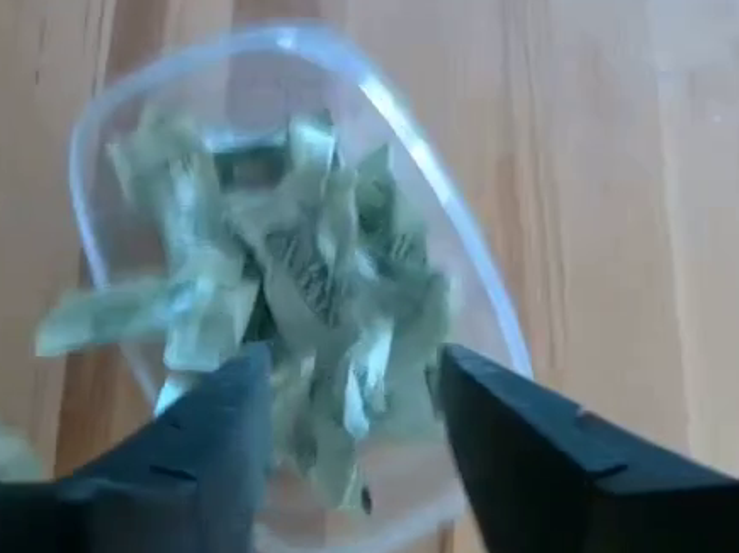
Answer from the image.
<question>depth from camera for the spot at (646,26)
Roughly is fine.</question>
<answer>Maybe 251mm.</answer>
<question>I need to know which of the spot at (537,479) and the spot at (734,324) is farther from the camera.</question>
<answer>It's the spot at (734,324).</answer>
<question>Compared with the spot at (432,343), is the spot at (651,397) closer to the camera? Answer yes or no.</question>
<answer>No</answer>
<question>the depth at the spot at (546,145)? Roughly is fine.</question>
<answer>Its depth is about 227mm.</answer>
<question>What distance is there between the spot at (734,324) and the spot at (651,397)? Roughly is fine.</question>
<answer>About 48mm, straight-line.</answer>
